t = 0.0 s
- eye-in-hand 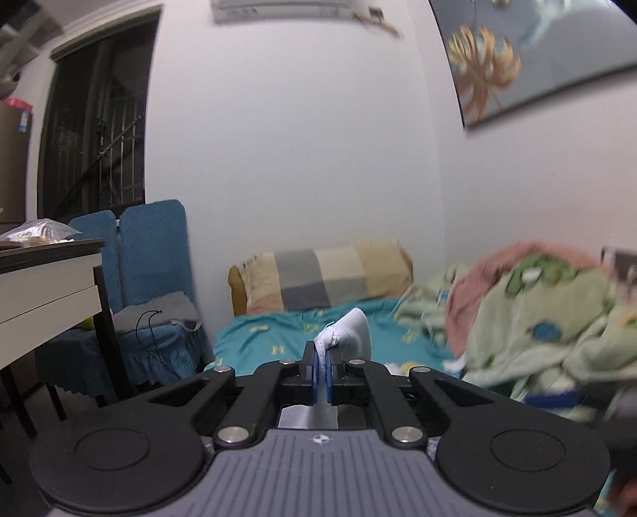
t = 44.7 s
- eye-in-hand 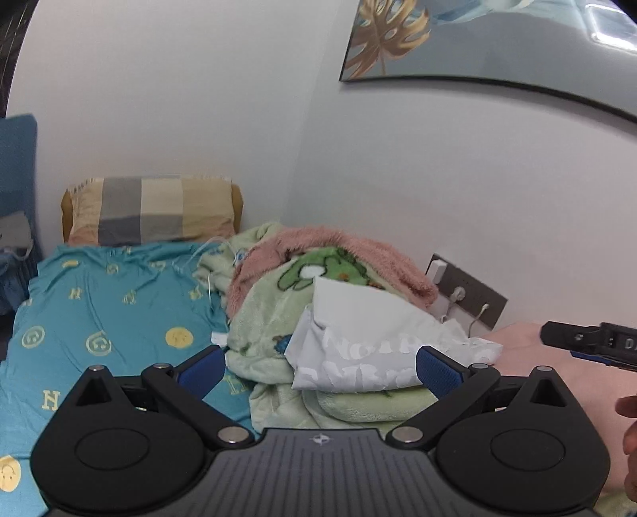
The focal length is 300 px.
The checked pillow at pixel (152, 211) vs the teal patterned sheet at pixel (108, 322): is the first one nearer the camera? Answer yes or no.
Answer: no
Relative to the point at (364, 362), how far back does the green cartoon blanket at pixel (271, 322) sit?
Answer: 0.16 meters
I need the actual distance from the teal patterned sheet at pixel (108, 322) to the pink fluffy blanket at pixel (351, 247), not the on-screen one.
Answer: 0.61 meters
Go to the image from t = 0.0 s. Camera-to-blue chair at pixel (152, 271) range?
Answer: 1.28 meters
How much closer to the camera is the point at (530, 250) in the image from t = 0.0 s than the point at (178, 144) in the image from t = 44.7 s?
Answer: 0.54 meters
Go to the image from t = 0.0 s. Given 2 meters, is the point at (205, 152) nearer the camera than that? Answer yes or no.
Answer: yes
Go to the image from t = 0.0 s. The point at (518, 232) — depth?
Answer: 0.97 meters
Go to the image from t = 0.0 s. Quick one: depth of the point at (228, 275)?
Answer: 1.30 meters
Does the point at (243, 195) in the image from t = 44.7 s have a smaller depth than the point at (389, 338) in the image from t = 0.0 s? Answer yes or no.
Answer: no
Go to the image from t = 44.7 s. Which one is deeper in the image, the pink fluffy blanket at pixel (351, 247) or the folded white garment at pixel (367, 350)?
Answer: the pink fluffy blanket
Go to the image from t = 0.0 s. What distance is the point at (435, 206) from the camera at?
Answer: 1.52 meters
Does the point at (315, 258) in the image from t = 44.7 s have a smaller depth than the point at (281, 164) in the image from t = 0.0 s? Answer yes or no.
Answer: yes
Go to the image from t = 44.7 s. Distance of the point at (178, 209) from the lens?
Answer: 1.05 meters
